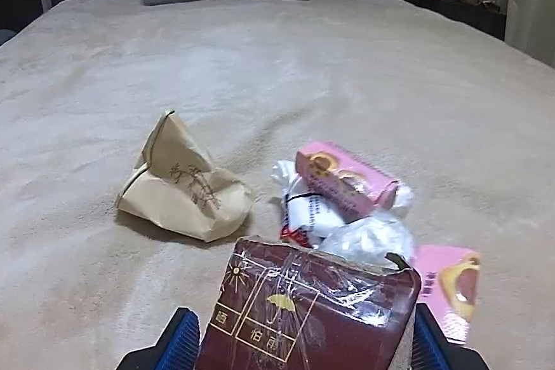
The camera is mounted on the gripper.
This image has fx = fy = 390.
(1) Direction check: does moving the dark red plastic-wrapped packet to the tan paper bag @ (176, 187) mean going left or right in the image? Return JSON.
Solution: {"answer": "left"}
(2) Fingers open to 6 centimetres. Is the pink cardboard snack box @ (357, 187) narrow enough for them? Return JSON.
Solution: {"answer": true}
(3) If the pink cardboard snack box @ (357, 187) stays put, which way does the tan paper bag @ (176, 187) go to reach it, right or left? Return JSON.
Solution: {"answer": "right"}
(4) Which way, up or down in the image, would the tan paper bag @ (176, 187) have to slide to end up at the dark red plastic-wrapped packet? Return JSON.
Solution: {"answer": "down"}
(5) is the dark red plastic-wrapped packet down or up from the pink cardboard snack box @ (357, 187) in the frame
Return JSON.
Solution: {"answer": "down"}
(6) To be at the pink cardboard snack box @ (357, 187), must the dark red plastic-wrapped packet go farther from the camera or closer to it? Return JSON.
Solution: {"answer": "farther"}
